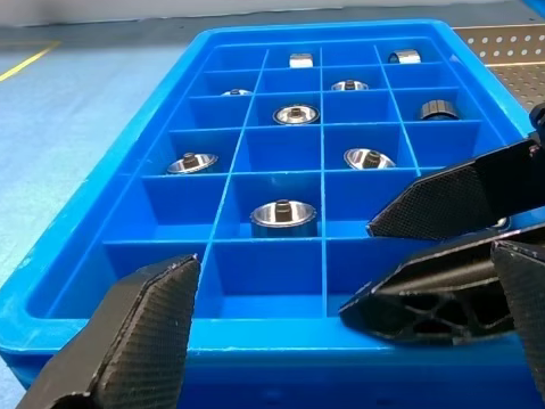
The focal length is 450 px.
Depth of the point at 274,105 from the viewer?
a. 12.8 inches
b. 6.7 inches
a.
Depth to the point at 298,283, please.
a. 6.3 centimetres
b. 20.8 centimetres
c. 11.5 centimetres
b.
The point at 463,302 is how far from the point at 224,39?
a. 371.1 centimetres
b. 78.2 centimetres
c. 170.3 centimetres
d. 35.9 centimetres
d.
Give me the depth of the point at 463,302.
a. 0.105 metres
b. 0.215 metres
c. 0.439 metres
a.
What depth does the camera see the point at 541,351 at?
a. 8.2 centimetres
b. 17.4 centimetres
a.
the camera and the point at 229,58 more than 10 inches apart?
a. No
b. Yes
b.
